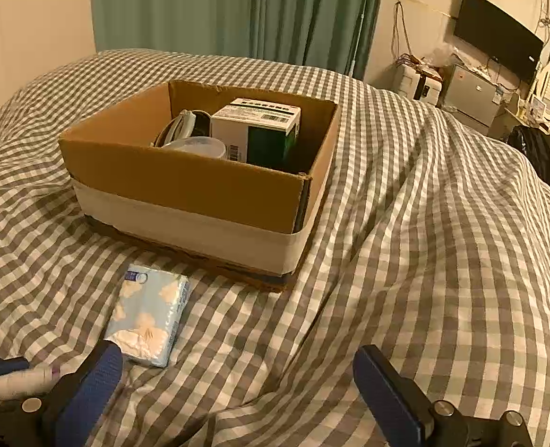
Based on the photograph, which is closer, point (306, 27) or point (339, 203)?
point (339, 203)

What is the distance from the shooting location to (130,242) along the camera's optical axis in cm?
24.5

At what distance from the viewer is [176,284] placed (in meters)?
0.203

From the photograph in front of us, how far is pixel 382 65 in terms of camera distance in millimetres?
1841

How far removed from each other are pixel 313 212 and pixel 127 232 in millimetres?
159

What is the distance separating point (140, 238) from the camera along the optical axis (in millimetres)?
232

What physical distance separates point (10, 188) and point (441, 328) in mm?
412

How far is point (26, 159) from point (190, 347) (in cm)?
37.2

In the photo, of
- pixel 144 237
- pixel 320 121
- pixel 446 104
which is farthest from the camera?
pixel 446 104

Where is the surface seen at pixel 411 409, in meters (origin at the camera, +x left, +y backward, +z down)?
(-0.041, -0.064, 0.050)

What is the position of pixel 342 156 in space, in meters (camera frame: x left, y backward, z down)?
(-0.096, -0.396, -0.095)

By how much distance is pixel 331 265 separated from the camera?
256mm

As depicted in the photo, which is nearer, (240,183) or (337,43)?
(240,183)

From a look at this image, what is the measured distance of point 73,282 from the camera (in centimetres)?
21.2

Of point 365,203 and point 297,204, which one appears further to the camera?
point 365,203

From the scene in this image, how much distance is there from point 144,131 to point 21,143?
0.255 meters

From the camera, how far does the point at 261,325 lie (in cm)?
21.7

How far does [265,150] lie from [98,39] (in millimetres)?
899

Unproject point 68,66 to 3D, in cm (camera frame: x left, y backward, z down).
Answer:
(47.7, -50.2, -41.0)

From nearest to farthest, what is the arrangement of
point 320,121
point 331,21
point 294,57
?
point 320,121 → point 331,21 → point 294,57

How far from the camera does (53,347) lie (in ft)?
0.550

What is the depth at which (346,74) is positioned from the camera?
2.040 metres

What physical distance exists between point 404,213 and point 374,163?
0.372 ft
